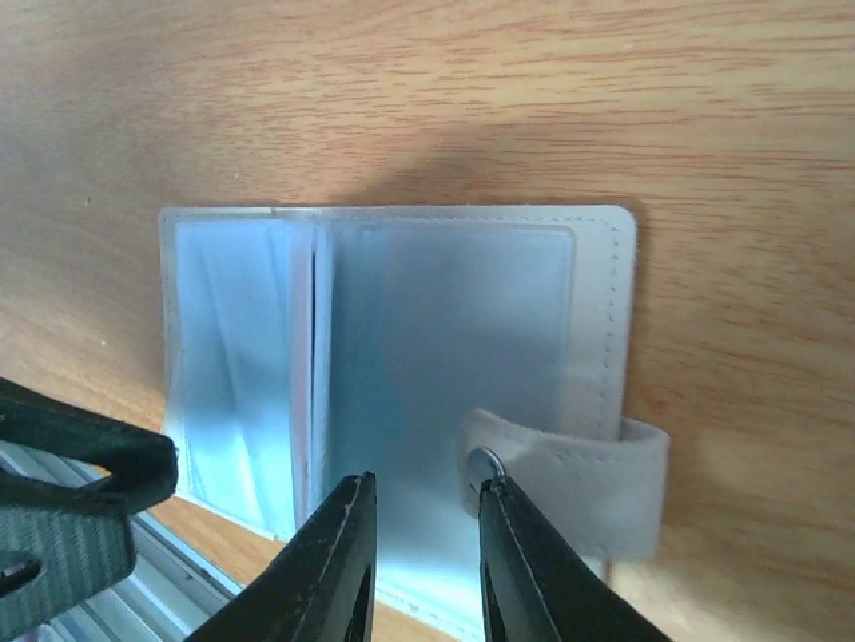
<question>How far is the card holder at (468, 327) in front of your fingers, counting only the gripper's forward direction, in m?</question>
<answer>0.034</answer>
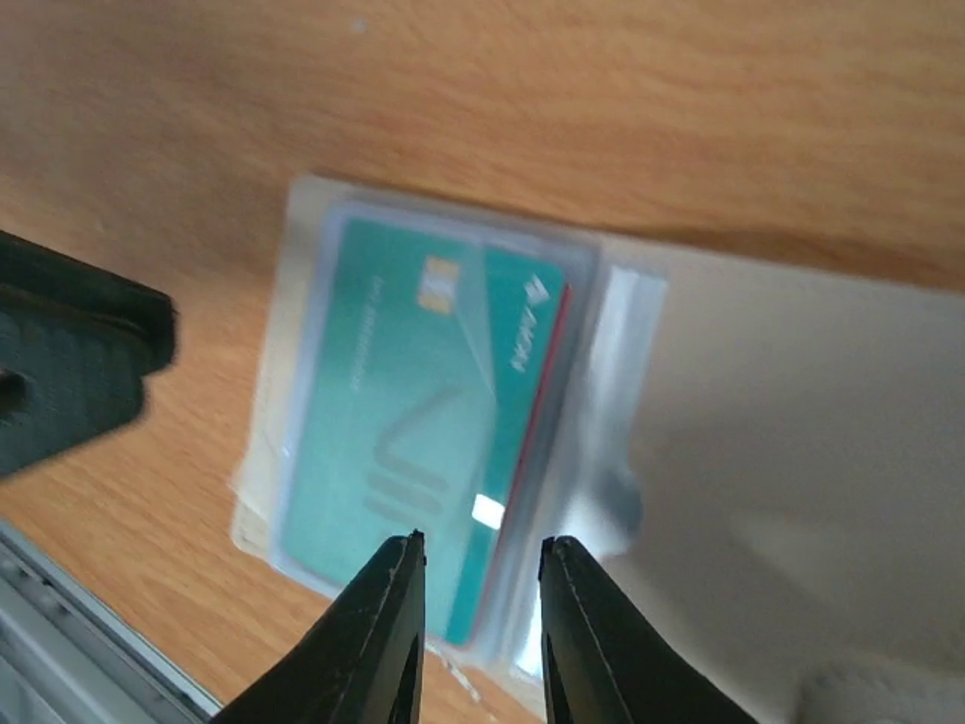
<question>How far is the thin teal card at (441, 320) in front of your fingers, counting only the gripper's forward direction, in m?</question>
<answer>0.048</answer>
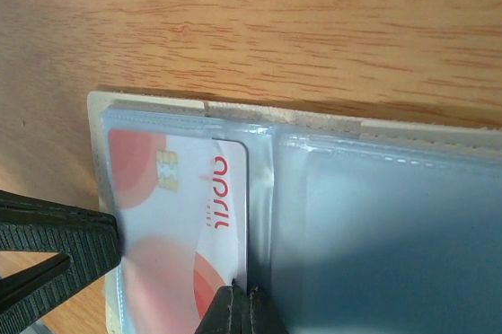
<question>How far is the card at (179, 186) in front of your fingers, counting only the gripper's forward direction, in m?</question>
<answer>0.016</answer>
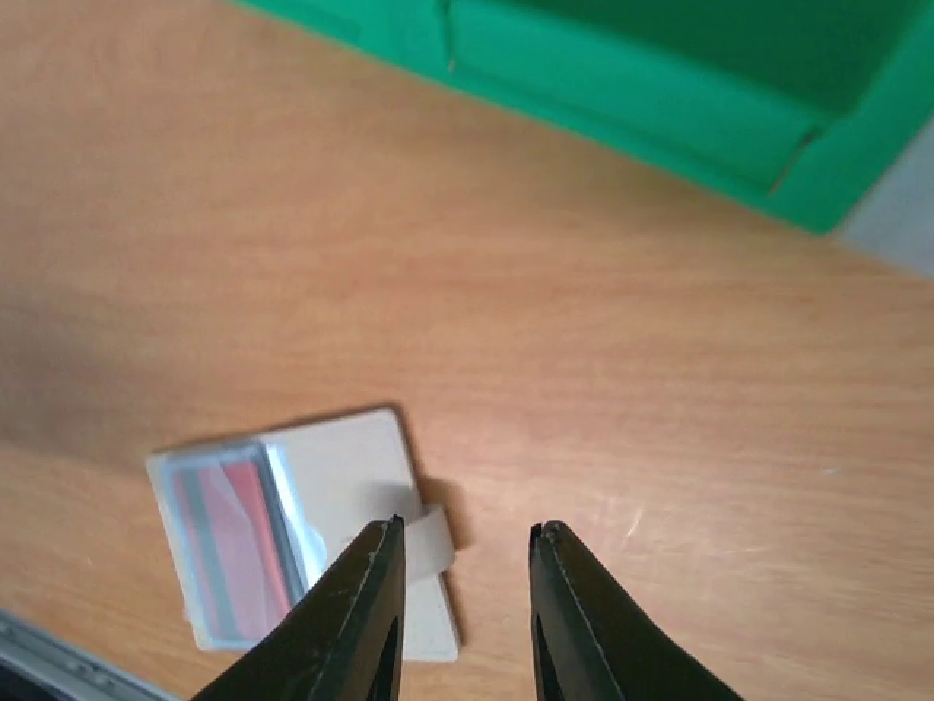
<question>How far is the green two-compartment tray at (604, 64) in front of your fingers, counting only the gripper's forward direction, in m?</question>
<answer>0.073</answer>
